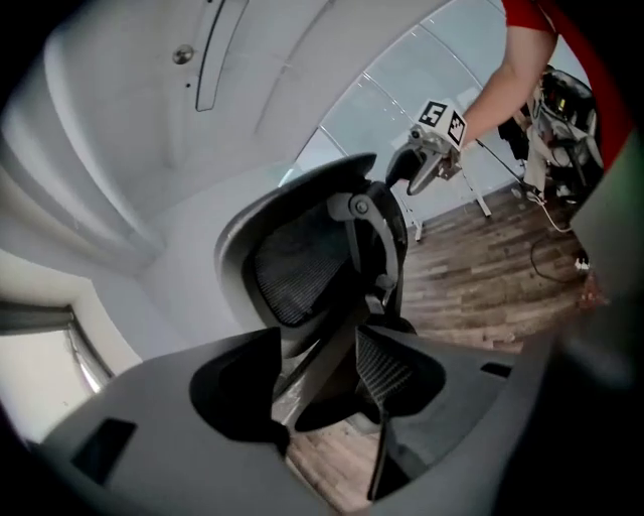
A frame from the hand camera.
closest to cam between the spot at pixel (x=414, y=236) and the spot at pixel (x=316, y=151)? Answer in a sentence.
Answer: Of the spot at pixel (x=414, y=236) and the spot at pixel (x=316, y=151), the camera is closer to the spot at pixel (x=414, y=236).
Distance from the spot at pixel (x=194, y=235) to the spot at pixel (x=229, y=218)? Answer in a sentence.
Answer: Measured point to point, the spot at pixel (x=229, y=218) and the spot at pixel (x=194, y=235) are 0.60 metres apart.
Which sits closer to the camera, the spot at pixel (x=224, y=225) or the spot at pixel (x=265, y=183), in this frame? Answer in a sentence.
Answer: Of the spot at pixel (x=224, y=225) and the spot at pixel (x=265, y=183), the lower depth value goes to the spot at pixel (x=224, y=225).
